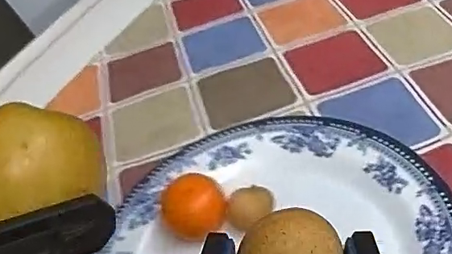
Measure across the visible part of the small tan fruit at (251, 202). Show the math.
Actual size ≈ 3.0 cm
Endpoints: (227, 221), (269, 189)
Size in pixels = sqrt((269 - 227)^2 + (221 - 189)^2) = 53 px
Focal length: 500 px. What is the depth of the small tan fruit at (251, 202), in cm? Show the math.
Distance from the camera = focal length * actual size / size in pixels = 500 * 3.0 / 53 = 28.3 cm
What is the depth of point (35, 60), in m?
0.491
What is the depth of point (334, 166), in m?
0.312
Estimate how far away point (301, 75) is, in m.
0.395
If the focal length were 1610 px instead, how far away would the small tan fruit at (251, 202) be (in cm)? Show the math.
Distance from the camera = focal length * actual size / size in pixels = 1610 * 3.0 / 53 = 91.1 cm
